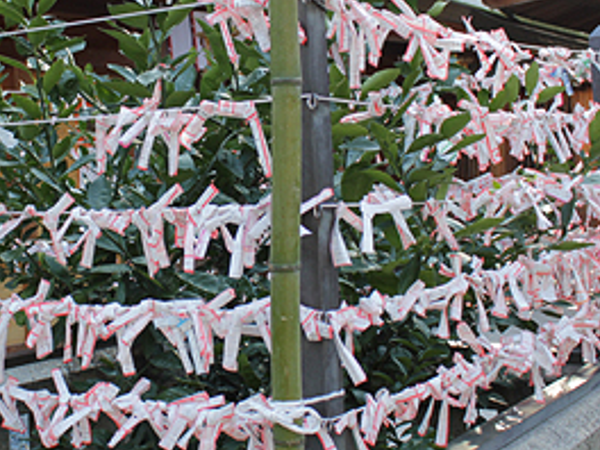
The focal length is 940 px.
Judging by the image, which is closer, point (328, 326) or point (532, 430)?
point (328, 326)

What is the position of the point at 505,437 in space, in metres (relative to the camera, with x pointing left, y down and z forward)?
(-0.39, 0.40, 1.91)

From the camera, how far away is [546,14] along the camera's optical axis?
1157 cm

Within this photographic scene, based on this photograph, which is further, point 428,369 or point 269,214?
point 428,369

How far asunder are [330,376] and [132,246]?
1.89 feet

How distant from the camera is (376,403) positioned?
1.45 metres

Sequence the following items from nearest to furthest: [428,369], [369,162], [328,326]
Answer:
[328,326], [369,162], [428,369]

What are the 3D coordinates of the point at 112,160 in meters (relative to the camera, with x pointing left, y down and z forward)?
(0.36, -0.12, 1.80)

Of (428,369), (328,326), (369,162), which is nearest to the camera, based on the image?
(328,326)

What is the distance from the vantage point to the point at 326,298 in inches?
52.5

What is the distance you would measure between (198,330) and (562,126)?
995 millimetres

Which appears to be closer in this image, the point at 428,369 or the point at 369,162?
the point at 369,162

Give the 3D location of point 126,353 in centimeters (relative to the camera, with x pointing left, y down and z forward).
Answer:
(27, 20, 145)

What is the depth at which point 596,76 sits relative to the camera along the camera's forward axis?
2.62 metres

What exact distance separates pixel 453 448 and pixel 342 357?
53 cm

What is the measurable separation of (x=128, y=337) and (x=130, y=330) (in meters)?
0.02

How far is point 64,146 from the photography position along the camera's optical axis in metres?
1.90

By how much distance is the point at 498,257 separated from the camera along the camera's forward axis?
7.17 ft

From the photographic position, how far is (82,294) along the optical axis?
1.80 meters

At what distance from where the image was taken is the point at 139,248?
178cm

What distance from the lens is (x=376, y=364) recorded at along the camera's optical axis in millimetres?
1955

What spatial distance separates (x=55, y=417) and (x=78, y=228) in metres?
0.52

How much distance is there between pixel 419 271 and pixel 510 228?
0.71m
